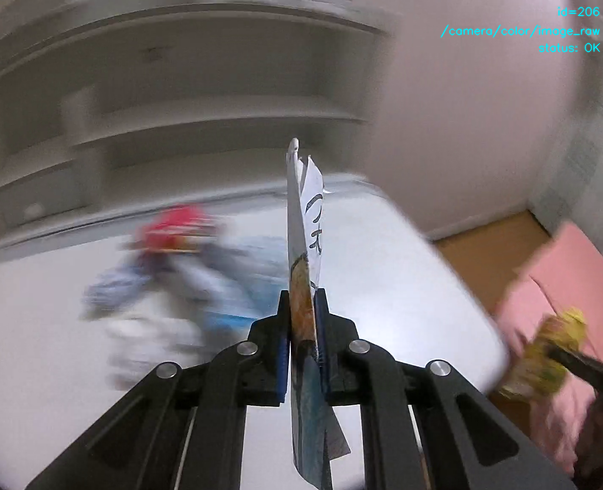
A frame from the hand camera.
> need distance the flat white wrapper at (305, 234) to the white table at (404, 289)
24.4 cm
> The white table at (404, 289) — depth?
32.0 cm
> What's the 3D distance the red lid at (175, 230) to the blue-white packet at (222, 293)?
8.7 cm
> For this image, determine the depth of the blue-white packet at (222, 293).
21.1 cm
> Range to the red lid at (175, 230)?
24.1 cm
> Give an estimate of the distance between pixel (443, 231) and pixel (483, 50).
103.0 cm
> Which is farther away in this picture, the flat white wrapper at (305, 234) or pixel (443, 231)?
pixel (443, 231)
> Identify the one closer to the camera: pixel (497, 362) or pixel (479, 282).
pixel (497, 362)
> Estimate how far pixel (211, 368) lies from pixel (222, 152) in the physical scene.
51.4 cm
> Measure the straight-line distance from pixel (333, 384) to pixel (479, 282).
158.7 cm
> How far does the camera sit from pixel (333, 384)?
6.6 cm
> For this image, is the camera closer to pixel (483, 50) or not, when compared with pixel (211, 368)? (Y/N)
N
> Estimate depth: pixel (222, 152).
50.6 cm
